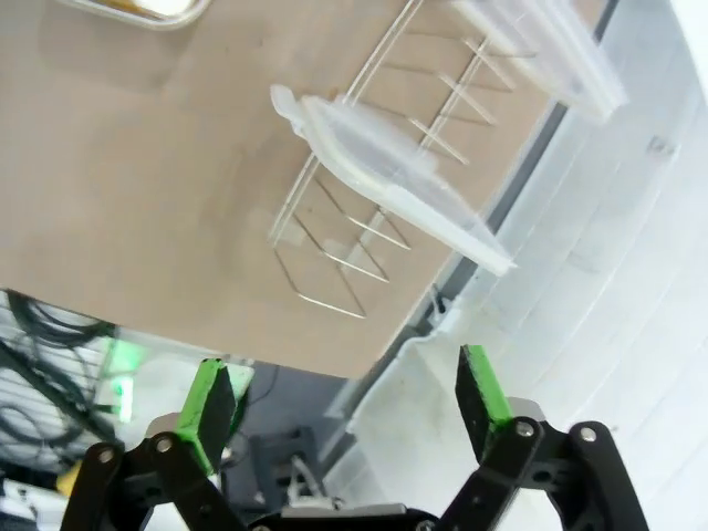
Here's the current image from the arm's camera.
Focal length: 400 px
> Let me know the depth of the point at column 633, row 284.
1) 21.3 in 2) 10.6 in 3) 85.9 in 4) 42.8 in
4
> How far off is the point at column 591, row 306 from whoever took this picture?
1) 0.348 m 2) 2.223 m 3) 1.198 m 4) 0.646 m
3
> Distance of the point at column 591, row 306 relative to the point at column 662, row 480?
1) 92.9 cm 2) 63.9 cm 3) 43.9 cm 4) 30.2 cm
2
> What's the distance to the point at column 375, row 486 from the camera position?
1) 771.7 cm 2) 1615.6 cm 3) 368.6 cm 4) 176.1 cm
4
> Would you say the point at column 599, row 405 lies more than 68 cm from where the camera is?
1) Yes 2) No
1
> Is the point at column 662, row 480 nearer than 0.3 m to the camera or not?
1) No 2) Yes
1
